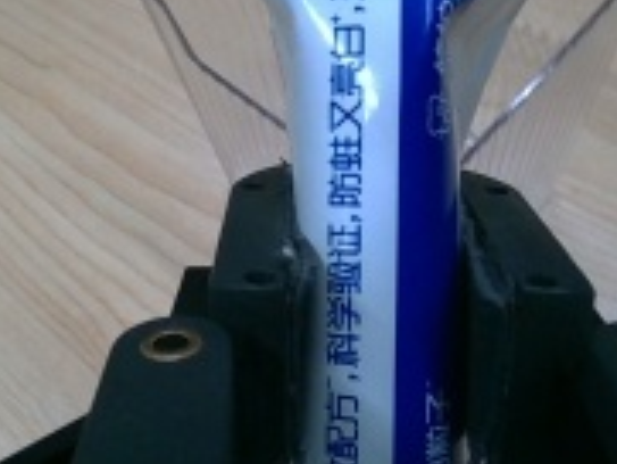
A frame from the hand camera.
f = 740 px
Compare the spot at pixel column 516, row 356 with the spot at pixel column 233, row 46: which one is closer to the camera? The spot at pixel column 516, row 356.
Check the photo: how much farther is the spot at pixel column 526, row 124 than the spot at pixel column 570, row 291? 9.9 cm.
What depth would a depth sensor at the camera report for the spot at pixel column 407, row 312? 8.4 cm.
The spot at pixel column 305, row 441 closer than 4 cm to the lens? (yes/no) No.
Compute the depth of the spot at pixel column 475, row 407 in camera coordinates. 8.5 cm.
